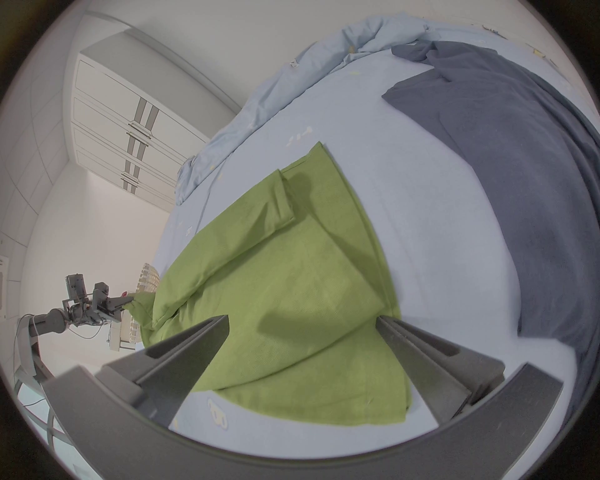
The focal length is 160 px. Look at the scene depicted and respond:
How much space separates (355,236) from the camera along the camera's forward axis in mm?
113

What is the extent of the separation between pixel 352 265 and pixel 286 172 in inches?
6.35

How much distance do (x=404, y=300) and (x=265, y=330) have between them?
0.095 metres

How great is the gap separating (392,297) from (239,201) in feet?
0.570

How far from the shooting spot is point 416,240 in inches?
3.64

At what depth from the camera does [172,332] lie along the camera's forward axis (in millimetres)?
190

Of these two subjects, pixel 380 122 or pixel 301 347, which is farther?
pixel 380 122

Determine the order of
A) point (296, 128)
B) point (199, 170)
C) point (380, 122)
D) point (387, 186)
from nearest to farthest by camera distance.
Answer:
point (387, 186) < point (380, 122) < point (296, 128) < point (199, 170)

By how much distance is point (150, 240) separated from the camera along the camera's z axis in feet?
6.783

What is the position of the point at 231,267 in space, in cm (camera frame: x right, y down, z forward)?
(-8.1, 3.2, 18.3)

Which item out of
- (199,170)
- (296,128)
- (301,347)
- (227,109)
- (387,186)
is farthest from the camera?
(227,109)

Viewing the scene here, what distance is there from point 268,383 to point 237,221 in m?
0.153

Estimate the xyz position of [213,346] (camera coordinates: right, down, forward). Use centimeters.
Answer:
(-4.7, 5.8, 7.3)

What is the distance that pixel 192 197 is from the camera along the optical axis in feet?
2.055

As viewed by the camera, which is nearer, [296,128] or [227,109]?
[296,128]

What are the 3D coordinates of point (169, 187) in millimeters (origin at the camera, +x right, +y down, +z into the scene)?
(-1413, -574, 1423)

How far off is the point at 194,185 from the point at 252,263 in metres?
0.689

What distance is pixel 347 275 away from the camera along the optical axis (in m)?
0.094

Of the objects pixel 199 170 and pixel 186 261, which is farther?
pixel 199 170

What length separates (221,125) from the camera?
1054mm

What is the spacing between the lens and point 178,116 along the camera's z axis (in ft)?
2.490

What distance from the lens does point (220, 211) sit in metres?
0.308

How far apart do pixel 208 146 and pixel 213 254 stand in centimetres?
67.9
